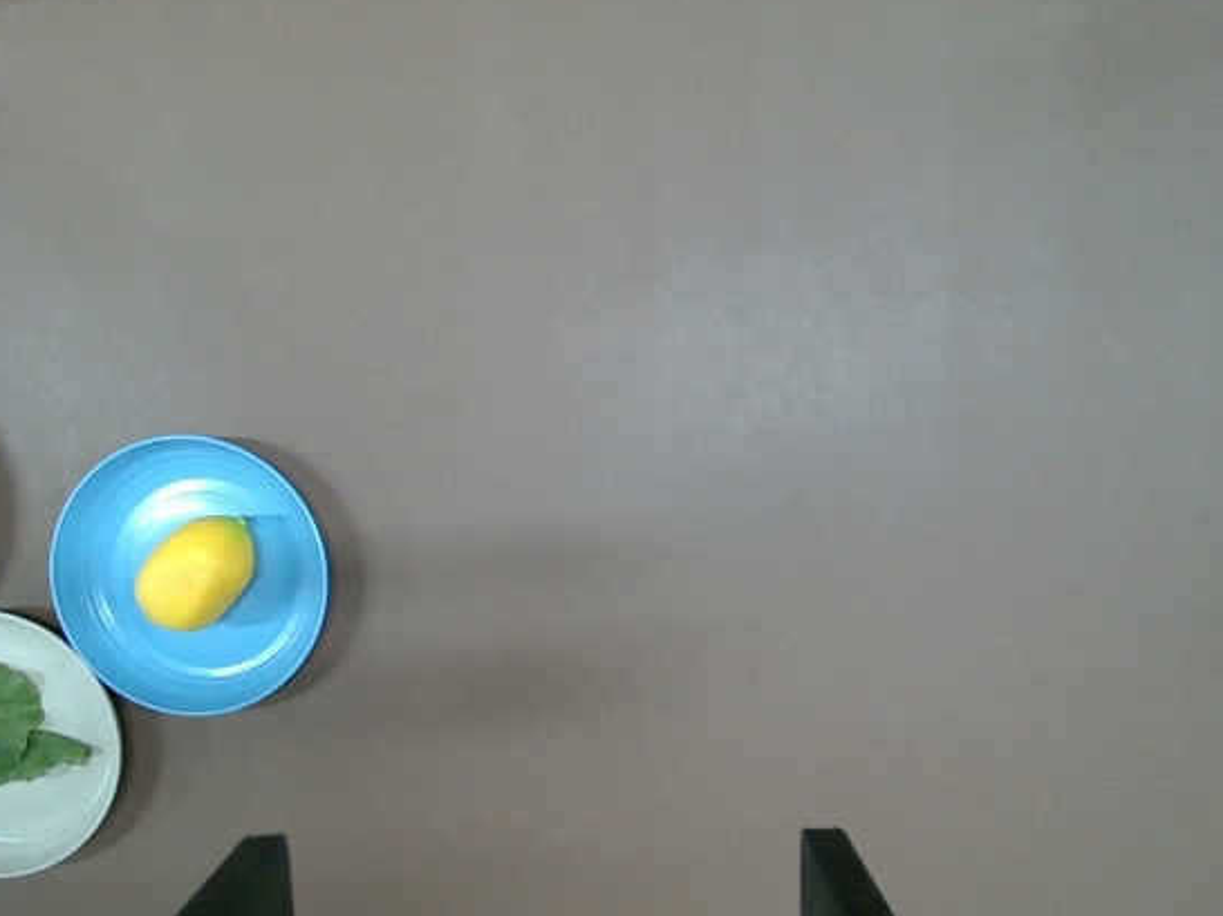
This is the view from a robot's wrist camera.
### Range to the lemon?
It's 22.1 in away.

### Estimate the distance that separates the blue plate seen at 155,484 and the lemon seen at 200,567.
Approximately 3.7 in.

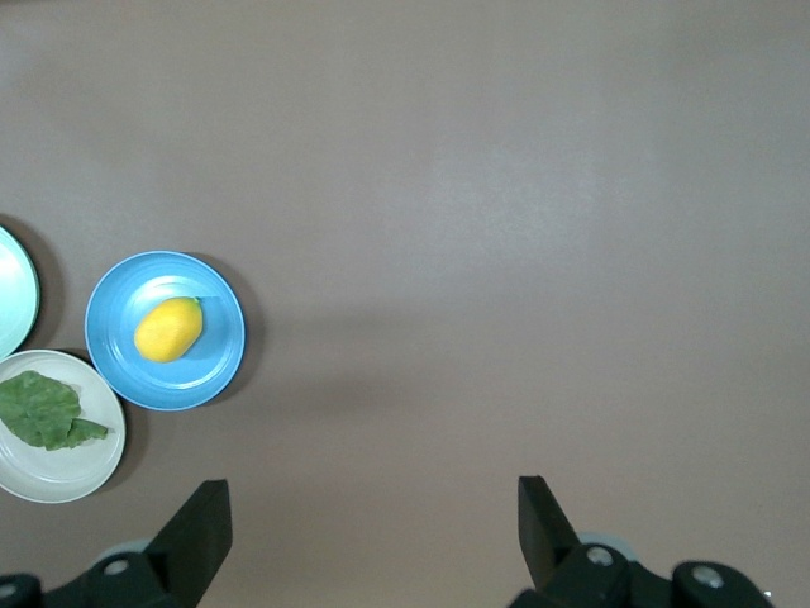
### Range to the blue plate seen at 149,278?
It's 23.9 in away.

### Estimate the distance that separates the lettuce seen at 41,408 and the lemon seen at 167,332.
Approximately 8.9 in.

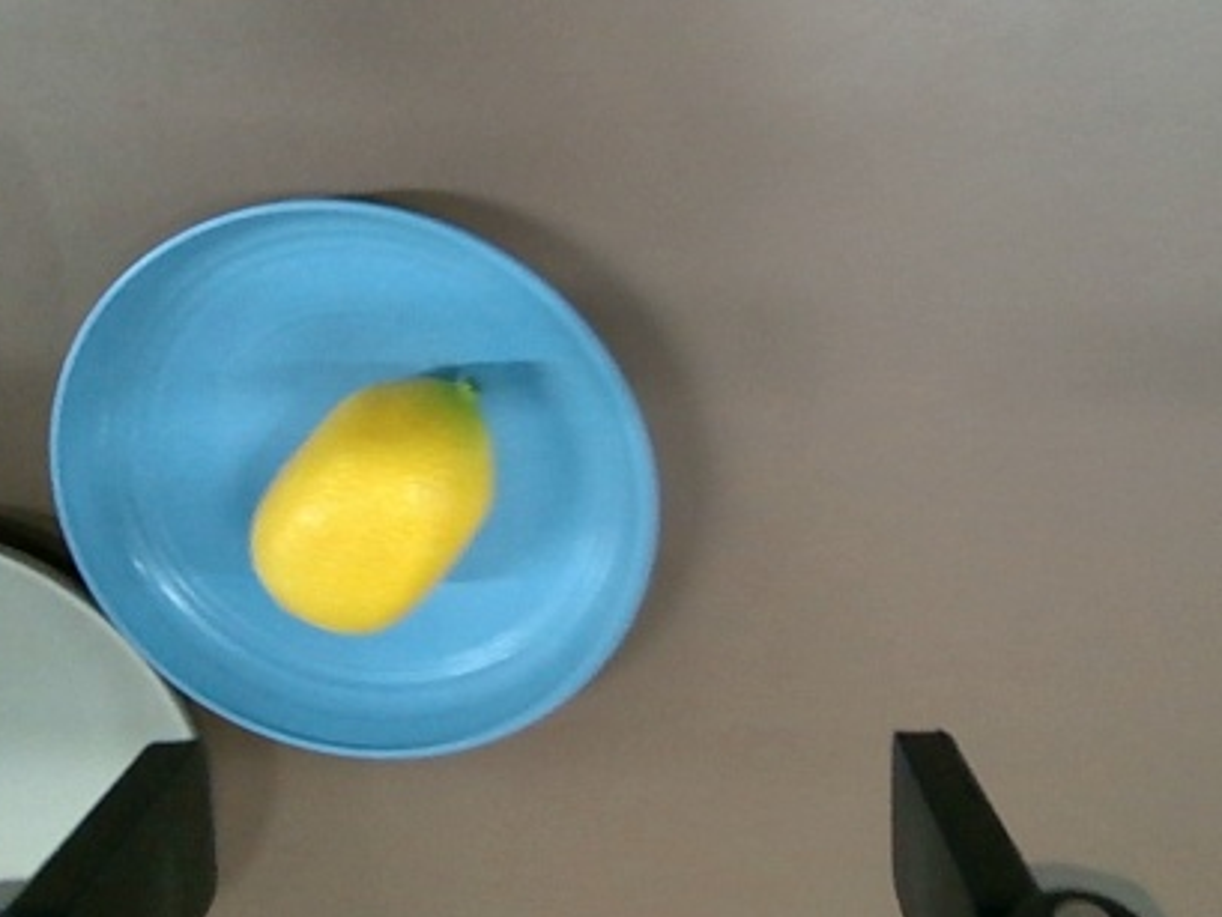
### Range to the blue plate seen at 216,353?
It's 14.9 in away.

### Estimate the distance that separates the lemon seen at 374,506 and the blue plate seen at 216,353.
Approximately 3.5 in.

